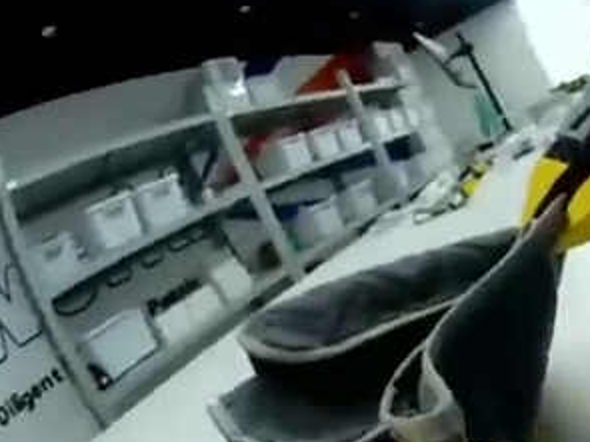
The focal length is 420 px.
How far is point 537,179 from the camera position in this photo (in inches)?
7.67

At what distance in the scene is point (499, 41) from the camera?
5.098 m

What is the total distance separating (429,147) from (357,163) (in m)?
1.067

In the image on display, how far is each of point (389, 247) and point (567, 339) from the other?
2.652ft

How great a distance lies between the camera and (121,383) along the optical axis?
1.918 metres

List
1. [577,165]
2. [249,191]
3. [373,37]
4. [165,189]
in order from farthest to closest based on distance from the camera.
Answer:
1. [373,37]
2. [249,191]
3. [165,189]
4. [577,165]

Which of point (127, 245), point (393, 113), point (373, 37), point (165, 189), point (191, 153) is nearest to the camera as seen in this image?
point (127, 245)

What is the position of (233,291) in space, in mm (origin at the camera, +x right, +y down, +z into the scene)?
(-415, 437, 2724)

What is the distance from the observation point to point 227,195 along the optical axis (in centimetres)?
268.5

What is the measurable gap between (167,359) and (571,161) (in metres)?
2.251

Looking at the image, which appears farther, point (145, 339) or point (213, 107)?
point (213, 107)

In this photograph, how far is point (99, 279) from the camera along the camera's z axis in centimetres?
254.5

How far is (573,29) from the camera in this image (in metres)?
4.312

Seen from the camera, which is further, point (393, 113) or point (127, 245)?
point (393, 113)

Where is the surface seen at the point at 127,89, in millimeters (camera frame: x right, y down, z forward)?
(-1404, -1034, 3104)

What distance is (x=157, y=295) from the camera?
276.5cm

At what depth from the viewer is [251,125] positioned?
333.4 cm

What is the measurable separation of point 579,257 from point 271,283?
2.359 m

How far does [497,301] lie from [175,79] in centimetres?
367.6

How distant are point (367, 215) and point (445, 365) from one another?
339.2 centimetres

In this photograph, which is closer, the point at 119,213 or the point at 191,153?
the point at 119,213

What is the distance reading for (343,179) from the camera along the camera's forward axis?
171.27 inches

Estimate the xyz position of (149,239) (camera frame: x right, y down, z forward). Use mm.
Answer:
(-786, 77, 2163)
